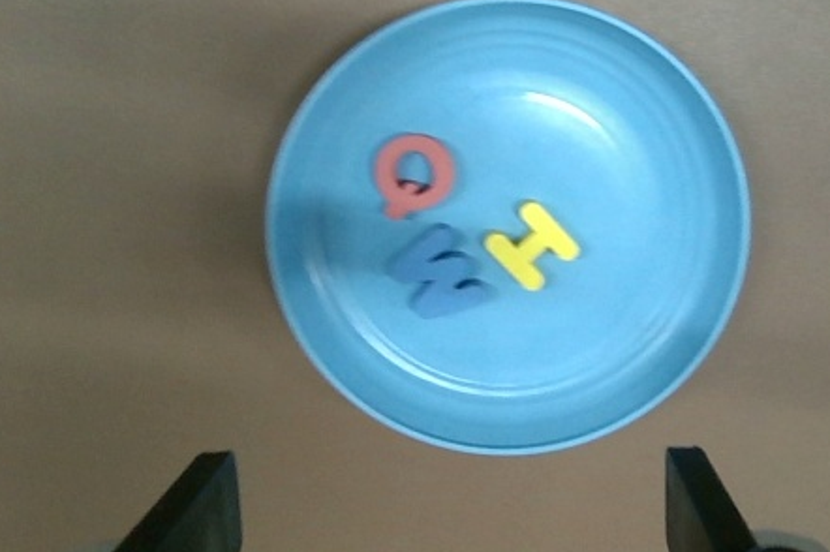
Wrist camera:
[request] Determine how far the end effector tips are from the blue plate at [517, 79]. In centimetres, please. Number only.
[reply] 17.5
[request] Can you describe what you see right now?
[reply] I see a round plate holding three colourful letter shapes on a plain brown surface, with the dark tips of my gripper at the bottom.
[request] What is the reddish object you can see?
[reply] It is a letter Q.
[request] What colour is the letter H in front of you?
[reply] The letter H is yellow.
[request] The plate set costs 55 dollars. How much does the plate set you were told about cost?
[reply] The plate set costs 55 dollars.
